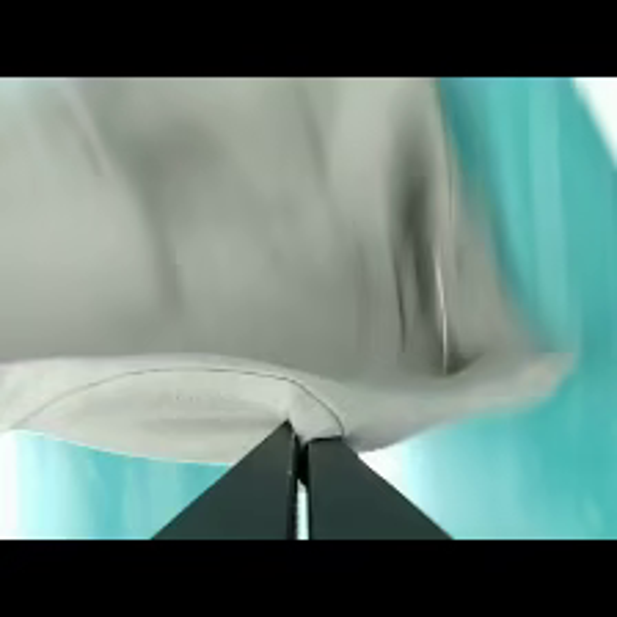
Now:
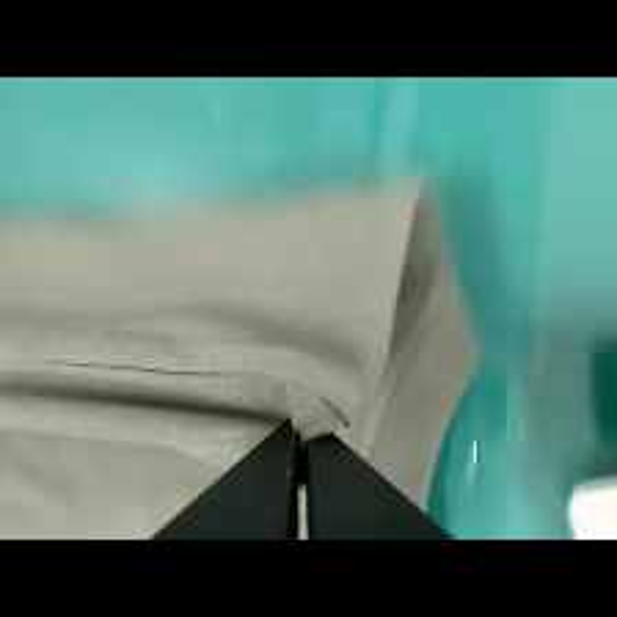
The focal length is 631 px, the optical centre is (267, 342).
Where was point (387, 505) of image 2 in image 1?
on the gripper
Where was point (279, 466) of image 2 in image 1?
on the gripper
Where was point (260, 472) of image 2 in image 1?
on the gripper
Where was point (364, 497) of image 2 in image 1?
on the gripper
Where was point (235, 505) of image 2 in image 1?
on the gripper
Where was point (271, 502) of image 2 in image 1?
on the gripper
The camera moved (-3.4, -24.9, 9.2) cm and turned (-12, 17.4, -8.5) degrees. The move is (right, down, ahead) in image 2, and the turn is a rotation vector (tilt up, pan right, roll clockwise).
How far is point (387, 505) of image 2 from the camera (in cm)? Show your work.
Match in image 1: it moves with the camera, so can't triangulate
Estimated depth ≈ 11.6 cm
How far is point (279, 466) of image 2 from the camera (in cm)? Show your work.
Match in image 1: it moves with the camera, so can't triangulate
Estimated depth ≈ 13.4 cm
